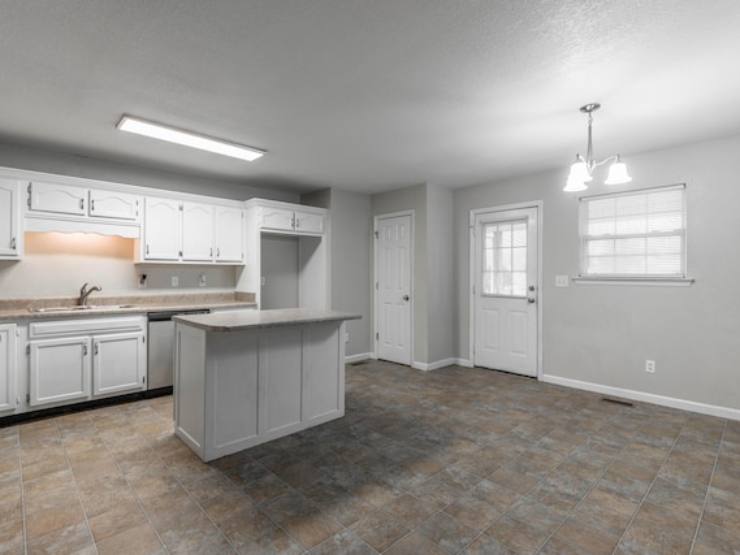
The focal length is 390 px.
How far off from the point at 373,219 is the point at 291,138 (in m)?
2.52

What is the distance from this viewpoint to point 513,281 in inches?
199

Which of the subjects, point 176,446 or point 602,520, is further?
point 176,446

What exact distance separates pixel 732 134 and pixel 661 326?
1813 mm

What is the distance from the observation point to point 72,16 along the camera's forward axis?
180cm

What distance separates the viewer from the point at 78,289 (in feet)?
12.9

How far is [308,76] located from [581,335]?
12.9 ft

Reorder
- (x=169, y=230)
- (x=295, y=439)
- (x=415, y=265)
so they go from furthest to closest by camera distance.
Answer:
(x=415, y=265) > (x=169, y=230) > (x=295, y=439)

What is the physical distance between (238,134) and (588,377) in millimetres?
4401

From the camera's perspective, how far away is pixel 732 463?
273 centimetres

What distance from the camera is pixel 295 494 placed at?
222 cm

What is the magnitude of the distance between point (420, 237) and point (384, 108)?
2.52 metres

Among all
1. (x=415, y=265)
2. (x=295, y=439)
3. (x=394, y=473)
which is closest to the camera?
(x=394, y=473)

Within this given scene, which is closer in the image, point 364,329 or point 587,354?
point 587,354

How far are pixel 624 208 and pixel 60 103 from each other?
513 centimetres

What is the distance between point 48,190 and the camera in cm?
350

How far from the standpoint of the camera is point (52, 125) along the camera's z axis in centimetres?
307

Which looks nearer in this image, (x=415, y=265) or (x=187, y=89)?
(x=187, y=89)

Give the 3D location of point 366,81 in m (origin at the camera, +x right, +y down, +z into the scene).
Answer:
(-0.03, -1.26, 2.49)

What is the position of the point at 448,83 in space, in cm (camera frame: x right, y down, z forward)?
(50, -126, 255)

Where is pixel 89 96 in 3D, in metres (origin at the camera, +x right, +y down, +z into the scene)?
(-1.93, -1.24, 2.59)

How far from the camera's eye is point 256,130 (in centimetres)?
329

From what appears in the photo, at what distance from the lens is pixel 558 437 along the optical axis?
311 centimetres
